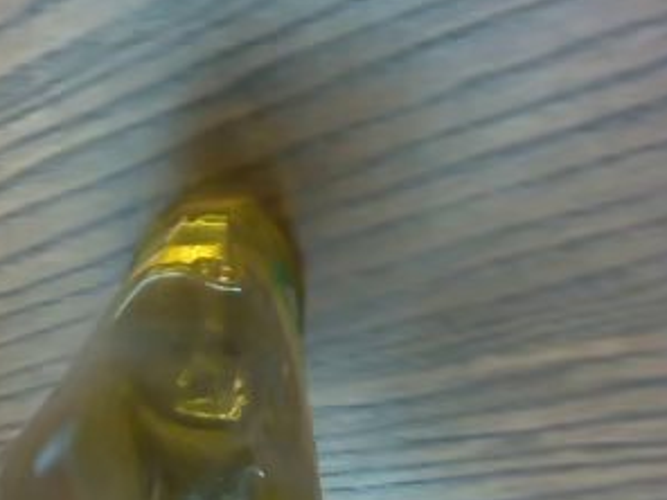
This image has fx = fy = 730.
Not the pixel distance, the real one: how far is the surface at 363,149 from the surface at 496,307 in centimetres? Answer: 5.4
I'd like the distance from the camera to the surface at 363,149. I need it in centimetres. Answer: 18.7
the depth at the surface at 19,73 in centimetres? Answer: 17.8
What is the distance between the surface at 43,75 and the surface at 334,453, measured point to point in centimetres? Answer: 12.9
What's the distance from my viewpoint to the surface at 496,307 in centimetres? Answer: 19.9
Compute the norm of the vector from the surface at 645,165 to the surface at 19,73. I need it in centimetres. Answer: 15.5
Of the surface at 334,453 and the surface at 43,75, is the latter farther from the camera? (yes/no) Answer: no
